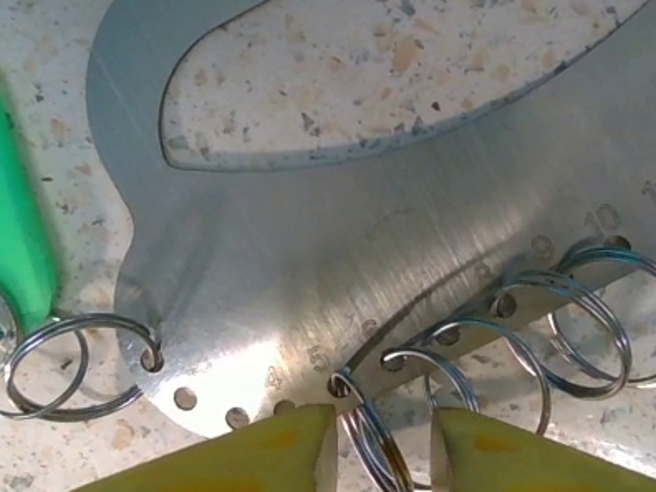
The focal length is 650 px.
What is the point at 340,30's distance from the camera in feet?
0.328

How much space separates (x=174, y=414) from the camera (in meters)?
0.117

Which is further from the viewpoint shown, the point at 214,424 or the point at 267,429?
the point at 214,424

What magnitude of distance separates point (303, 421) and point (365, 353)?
27mm

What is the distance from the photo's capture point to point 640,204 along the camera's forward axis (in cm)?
9.9

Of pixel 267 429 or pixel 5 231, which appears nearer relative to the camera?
pixel 267 429

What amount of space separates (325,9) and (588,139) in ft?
0.152

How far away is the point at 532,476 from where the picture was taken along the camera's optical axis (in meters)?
0.071

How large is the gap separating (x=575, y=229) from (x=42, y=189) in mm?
89

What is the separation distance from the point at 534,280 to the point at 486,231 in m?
0.011

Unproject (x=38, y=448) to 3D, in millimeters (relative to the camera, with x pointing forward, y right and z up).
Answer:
(122, -52, -36)

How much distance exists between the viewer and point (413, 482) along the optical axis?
0.112m

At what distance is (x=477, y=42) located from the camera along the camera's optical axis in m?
0.098

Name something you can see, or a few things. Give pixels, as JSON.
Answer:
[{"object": "split ring", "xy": [380, 446]}]

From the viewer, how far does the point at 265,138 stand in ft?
0.345

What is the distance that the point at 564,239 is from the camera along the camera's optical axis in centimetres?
10.2

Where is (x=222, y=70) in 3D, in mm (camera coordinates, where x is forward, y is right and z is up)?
(104, -17, 28)
